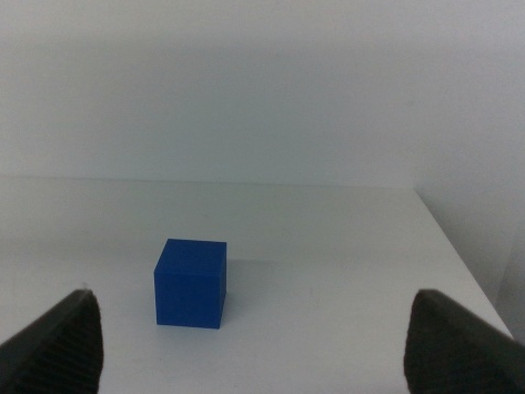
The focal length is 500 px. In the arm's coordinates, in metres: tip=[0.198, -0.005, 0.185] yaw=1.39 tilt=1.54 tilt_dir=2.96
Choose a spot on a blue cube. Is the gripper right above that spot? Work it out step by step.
Blue cube: pixel (190, 282)
Where the gripper would land: below the image
Gap right in the image ≈ -0.034 m
Gap up in the image ≈ 0.226 m
Image right, in the arm's axes = (cos(yaw), sin(yaw)) = (cos(1.39), sin(1.39)) = (0.180, 0.984)
Image up, in the arm's axes = (-sin(yaw), cos(yaw)) = (-0.984, 0.180)
Move = gap right × image right + gap up × image up = -0.034 × (0.180, 0.984) + 0.226 × (-0.984, 0.180) = (-0.229, 0.007) m
New position = tip + move = (0.198, -0.005) + (-0.229, 0.007) = (-0.031, 0.002) m
Distance to move = √((-0.229)² + 0.007²) = 0.229 m
Lined up (within 0.02 m)? 0.229 ≥ 0.02, so no
